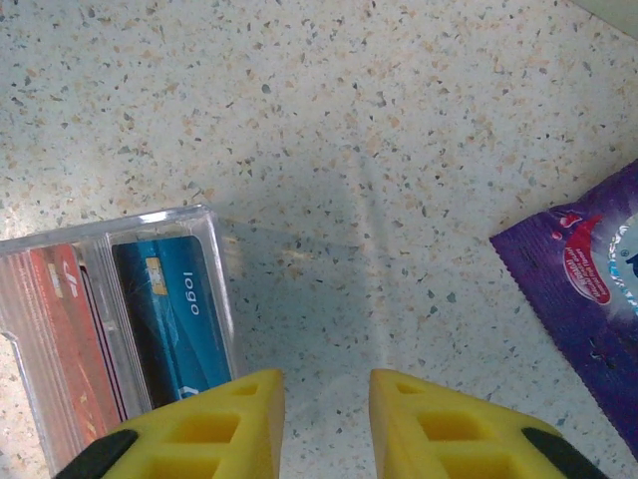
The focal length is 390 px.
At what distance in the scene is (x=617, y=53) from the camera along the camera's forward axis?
0.153 meters

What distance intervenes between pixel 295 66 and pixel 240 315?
3.83 inches

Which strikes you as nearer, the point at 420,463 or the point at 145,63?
the point at 420,463

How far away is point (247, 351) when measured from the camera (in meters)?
0.156

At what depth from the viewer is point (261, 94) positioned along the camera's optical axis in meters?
0.145

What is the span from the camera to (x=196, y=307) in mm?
99

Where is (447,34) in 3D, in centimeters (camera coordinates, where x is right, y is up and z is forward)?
(4.8, 7.9, 14.7)

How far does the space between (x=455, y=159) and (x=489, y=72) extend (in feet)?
0.117

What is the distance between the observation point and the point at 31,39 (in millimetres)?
137

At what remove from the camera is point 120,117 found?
0.466 feet

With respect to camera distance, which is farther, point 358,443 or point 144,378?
point 358,443

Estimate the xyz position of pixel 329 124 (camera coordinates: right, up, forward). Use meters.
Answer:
(0.003, 0.045, 0.148)

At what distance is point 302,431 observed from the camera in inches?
6.36

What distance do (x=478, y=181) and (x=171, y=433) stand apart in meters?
0.138

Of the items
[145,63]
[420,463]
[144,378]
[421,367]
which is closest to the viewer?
[420,463]

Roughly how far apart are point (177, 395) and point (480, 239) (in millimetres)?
124

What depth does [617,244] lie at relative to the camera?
5.52 inches

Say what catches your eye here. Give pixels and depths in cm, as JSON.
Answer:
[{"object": "purple candy packet", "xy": [588, 289], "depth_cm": 14.8}]
